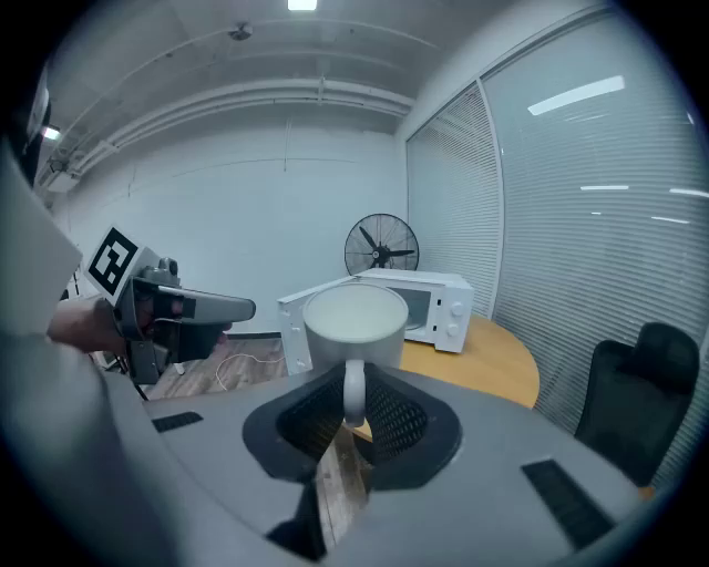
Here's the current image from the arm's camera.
<question>Based on this photo, what's the distance between point (315, 249) and point (402, 136), in centimeters? A rough figure will do. Just the number.</question>
<answer>174</answer>
<question>I'm checking: point (402, 136) further than 70 centimeters from the camera? (yes/no)</question>
<answer>yes</answer>
<question>What is the depth value of point (315, 249), in centimeters? A rough figure will do. Just the number.</question>
<answer>183</answer>
